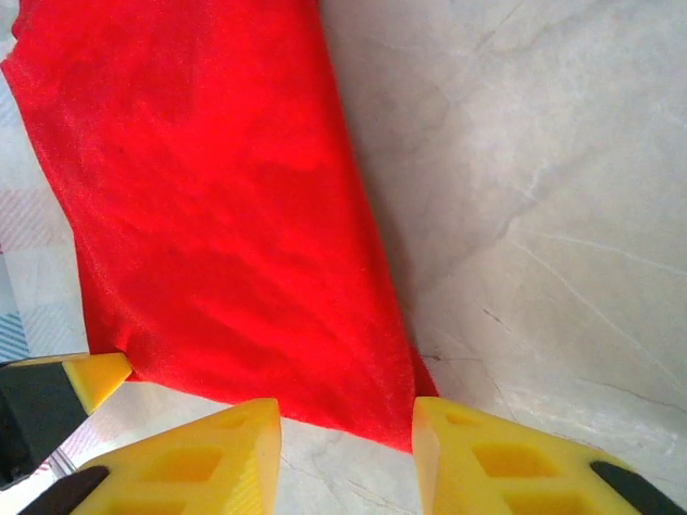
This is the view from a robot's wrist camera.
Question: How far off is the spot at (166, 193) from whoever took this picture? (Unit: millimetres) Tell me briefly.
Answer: The distance from the camera to the spot at (166, 193) is 192mm.

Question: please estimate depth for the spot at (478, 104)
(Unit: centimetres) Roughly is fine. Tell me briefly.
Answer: The distance from the camera to the spot at (478, 104) is 10cm.

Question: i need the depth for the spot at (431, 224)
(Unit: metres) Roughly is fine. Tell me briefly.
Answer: From the lens, the spot at (431, 224) is about 0.12m away.

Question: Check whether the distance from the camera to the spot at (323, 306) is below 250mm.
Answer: Yes.

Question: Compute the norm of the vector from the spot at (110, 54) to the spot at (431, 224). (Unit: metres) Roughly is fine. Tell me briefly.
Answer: The real-world distance between the spot at (110, 54) and the spot at (431, 224) is approximately 0.17m.

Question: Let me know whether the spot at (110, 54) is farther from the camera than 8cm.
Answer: Yes.

